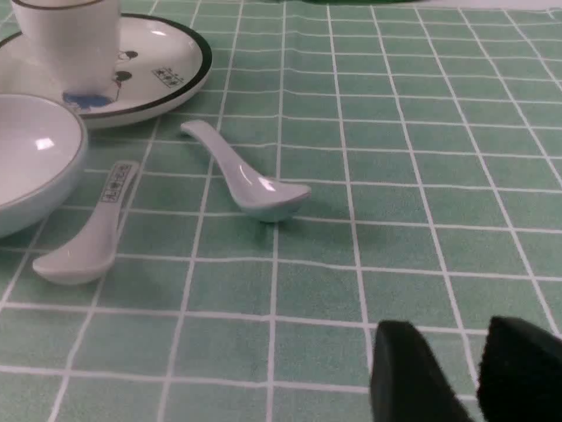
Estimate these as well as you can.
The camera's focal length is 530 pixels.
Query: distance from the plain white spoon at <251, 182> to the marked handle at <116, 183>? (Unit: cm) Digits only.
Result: 8.9
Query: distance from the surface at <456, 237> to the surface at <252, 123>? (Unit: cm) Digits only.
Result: 17.8
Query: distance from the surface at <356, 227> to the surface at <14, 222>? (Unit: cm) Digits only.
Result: 20.0
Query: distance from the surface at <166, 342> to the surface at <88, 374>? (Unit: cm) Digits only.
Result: 4.0
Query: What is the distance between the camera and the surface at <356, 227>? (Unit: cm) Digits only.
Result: 33.7
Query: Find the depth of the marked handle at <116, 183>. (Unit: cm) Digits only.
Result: 34.6
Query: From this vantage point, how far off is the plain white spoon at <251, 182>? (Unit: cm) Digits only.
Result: 34.7
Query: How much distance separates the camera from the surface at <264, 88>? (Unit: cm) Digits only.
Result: 46.1
